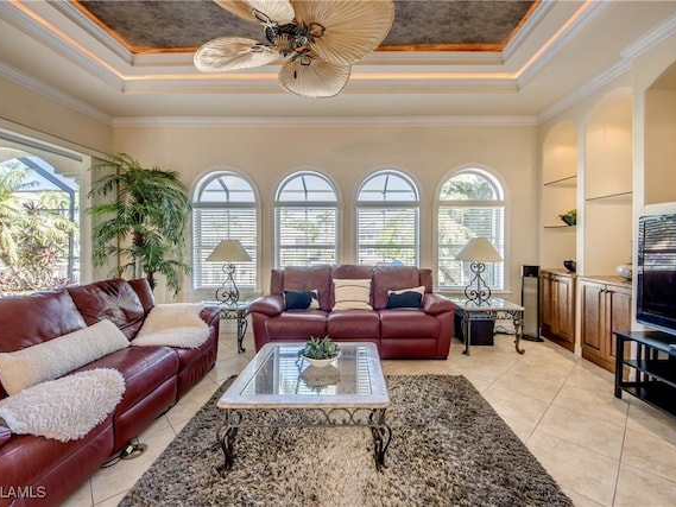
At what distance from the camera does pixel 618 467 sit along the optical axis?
1945mm

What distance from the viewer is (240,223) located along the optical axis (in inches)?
195

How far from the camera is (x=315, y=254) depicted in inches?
195

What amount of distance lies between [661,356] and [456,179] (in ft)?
10.00

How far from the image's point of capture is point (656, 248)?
105 inches

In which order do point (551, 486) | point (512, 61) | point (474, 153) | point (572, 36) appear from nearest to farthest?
point (551, 486) < point (572, 36) < point (512, 61) < point (474, 153)

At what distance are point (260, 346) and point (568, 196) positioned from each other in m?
4.56

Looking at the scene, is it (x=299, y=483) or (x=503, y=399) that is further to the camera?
(x=503, y=399)

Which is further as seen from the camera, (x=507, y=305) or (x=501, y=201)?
(x=501, y=201)

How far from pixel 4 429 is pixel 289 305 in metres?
2.69

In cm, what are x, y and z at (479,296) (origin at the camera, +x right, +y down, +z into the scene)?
(181, 55, 421)

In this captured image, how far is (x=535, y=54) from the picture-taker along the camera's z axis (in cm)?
337

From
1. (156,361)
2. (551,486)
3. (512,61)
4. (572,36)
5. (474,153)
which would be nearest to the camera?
(551,486)

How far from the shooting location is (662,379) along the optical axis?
2.36 meters

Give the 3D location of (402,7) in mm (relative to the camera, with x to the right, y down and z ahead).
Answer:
(566, -2164, 2905)

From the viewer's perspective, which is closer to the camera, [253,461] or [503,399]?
[253,461]

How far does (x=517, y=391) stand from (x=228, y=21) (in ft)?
14.2

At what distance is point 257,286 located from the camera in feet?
16.2

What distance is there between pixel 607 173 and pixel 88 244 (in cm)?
650

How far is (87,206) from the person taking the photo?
14.5 ft

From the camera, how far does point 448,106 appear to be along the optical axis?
170 inches

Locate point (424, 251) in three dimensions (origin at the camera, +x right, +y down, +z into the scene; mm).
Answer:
(1275, -35, 4839)

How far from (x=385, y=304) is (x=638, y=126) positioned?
306cm
